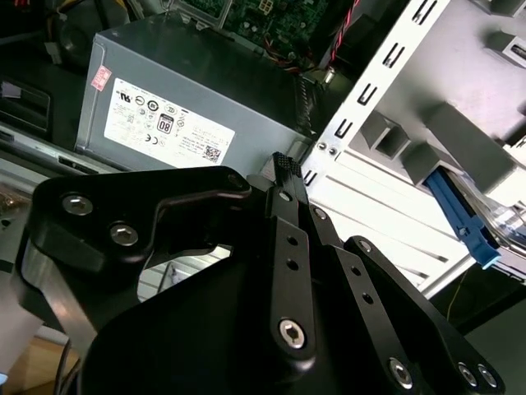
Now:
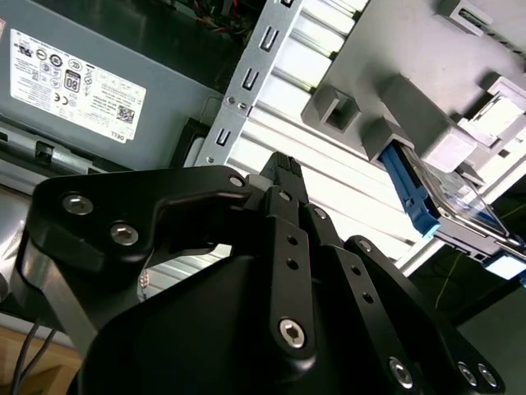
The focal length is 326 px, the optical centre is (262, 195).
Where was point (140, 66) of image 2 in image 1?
[232, 111]
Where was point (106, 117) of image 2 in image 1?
[192, 155]
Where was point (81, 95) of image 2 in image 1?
[172, 136]
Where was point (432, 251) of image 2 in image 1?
[465, 267]
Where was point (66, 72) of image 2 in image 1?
[161, 115]
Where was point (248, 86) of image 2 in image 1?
[340, 135]
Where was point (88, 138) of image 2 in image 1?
hidden
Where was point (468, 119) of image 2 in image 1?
[511, 145]
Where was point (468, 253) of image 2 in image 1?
[523, 280]
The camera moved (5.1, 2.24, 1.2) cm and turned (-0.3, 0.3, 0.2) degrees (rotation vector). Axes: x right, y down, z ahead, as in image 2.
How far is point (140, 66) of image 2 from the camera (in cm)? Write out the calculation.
In image 1: (232, 111)
Lens distortion: small
With the camera's turn undone = (232, 111) rotated by (0.3, -0.3, -0.2) degrees = (230, 109)
Disparity in x = 230 − 140 = 90 px
Pixels from centre = 230 − 262 = -32 px
Depth = (focal length × move right − pixels from centre × move ahead) ÷ disparity = (326 × 5.1 − (-32) × 1.2) ÷ 90 = (1662.6 − (-38.4)) ÷ 90 = 1701 ÷ 90 = 18.9 cm
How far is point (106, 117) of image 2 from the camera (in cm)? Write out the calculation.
In image 1: (192, 155)
Lens distortion: small
With the camera's turn undone = (192, 155) rotated by (0.3, -0.3, -0.2) degrees = (190, 153)
Disparity in x = 190 − 106 = 84 px
Pixels from centre = 190 − 262 = -72 px
Depth = (focal length × move right − pixels from centre × move ahead) ÷ disparity = (326 × 5.1 − (-72) × 1.2) ÷ 84 = (1662.6 − (-86.4)) ÷ 84 = 1749 ÷ 84 = 20.8 cm
